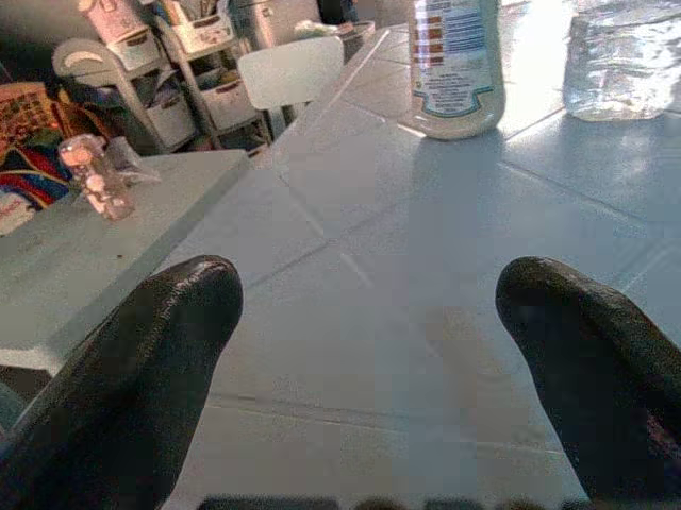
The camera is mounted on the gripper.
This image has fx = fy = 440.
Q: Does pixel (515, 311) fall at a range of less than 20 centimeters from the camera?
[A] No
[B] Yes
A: B
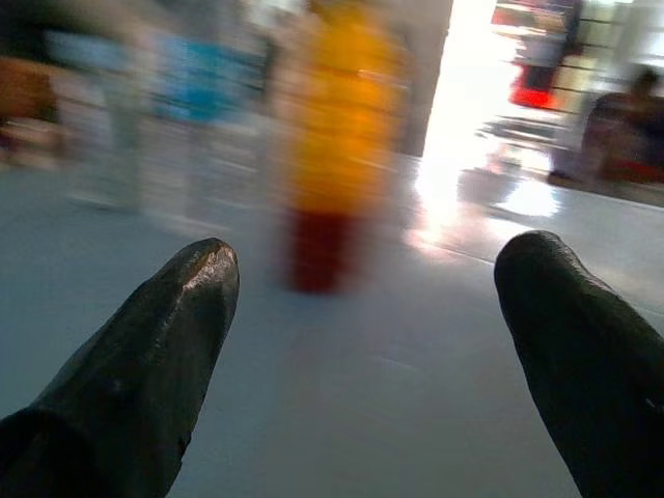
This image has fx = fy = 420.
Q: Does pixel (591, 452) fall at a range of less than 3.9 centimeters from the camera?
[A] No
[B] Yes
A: A
